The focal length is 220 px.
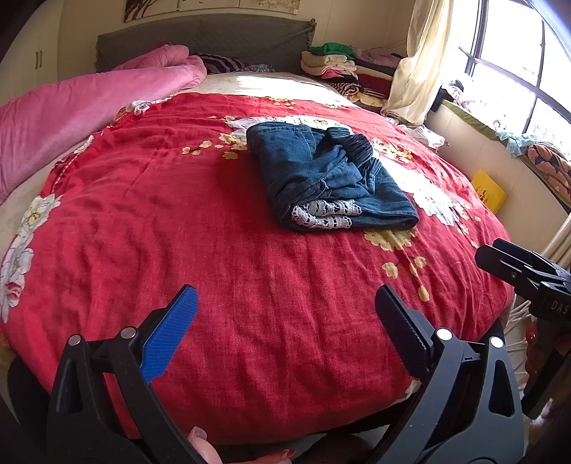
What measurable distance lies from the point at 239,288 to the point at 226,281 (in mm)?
13

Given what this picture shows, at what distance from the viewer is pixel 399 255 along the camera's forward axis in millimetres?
213

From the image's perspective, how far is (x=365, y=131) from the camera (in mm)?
492

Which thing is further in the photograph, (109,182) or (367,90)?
(367,90)

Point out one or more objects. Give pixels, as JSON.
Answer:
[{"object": "headboard", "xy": [203, 43]}]

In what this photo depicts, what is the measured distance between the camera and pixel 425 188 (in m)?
0.333

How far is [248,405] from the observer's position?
115mm

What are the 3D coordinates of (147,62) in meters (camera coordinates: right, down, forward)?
(-0.792, -0.952, 0.806)

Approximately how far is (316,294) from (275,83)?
1.152 metres

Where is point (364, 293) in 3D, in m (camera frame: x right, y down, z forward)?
(0.070, 0.058, 0.179)

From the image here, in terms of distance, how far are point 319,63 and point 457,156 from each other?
1362 mm

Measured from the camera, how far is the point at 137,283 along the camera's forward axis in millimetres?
146

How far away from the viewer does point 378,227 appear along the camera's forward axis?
23.3 cm

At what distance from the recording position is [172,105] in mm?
490

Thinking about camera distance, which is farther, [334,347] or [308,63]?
[308,63]

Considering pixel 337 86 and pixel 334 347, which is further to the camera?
pixel 337 86

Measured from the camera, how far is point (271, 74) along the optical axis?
4.322 feet

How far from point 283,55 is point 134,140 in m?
1.949
